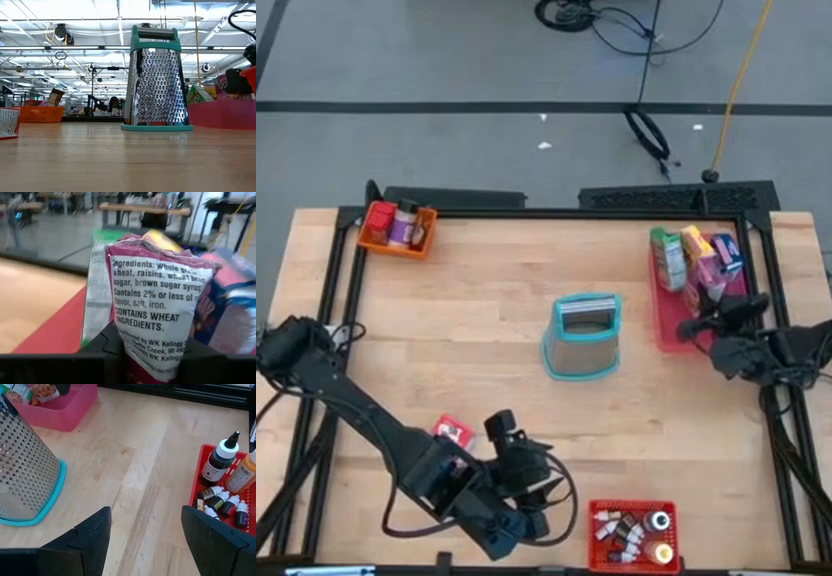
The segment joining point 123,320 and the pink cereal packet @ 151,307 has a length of 1.2 cm.
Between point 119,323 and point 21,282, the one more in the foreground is point 119,323.
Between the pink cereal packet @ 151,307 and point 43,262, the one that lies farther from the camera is point 43,262.
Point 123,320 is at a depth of 6.5 cm.
